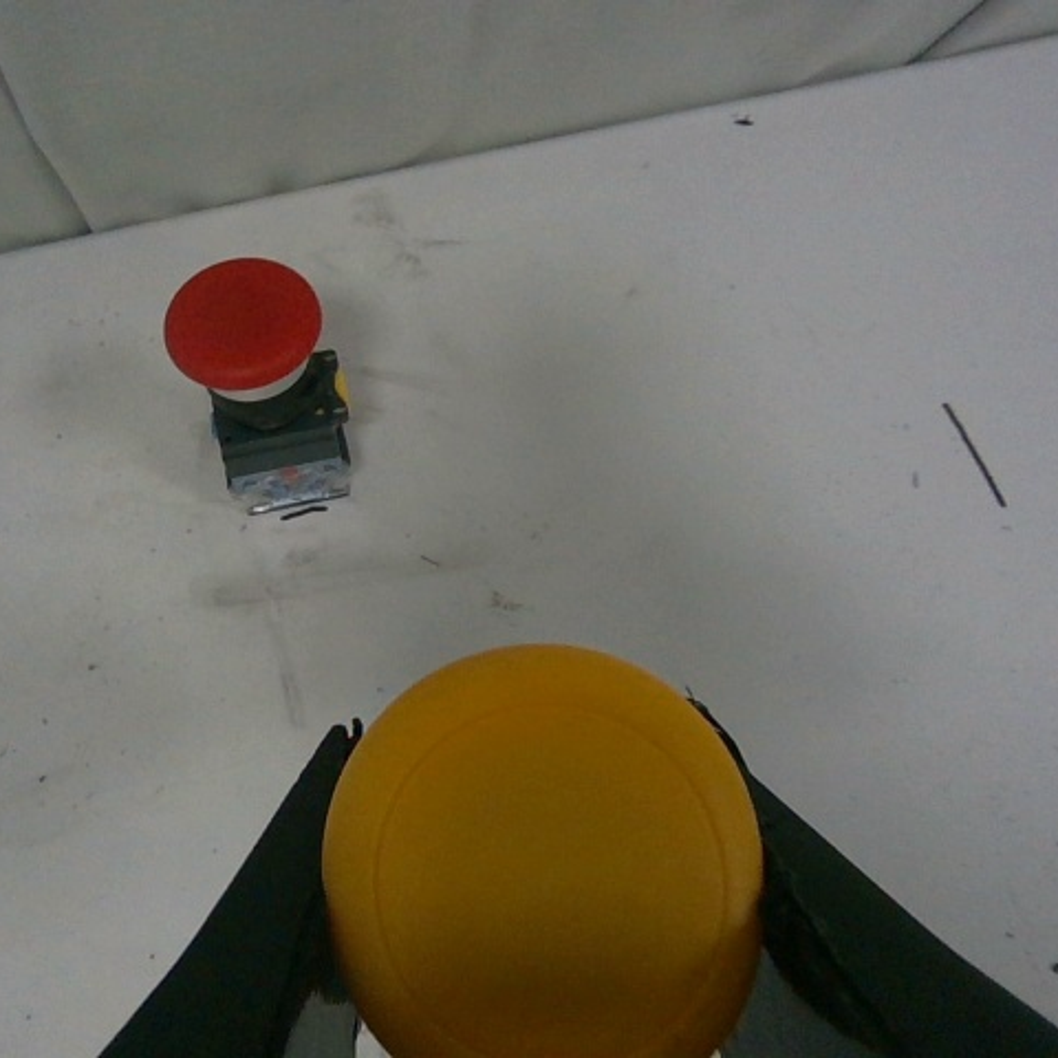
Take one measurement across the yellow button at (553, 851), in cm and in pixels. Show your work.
Physical size ≈ 3.7 cm
Endpoints: (325, 851), (759, 851)
Size in the image = 759 - 325 = 434 px
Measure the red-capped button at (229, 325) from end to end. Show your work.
Physical size ≈ 3.8 cm
Endpoints: (164, 325), (320, 325)
Size in the image = 320 - 164 = 156 px
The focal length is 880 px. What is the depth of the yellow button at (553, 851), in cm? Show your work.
Distance from the camera = focal length × physical size / size in the image = 880 × 3.7 / 434 = 7.5 cm
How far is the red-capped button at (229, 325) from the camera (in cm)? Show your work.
Distance from the camera = focal length × physical size / size in the image = 880 × 3.8 / 156 = 21.4 cm
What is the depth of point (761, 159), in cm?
32.5
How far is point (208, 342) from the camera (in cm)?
21.1
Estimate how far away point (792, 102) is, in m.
0.336
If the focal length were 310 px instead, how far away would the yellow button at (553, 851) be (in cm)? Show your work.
Distance from the camera = focal length × physical size / size in the image = 310 × 3.7 / 434 = 2.6 cm
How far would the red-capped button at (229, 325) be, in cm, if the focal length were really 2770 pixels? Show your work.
Distance from the camera = focal length × physical size / size in the image = 2770 × 3.8 / 156 = 67.5 cm
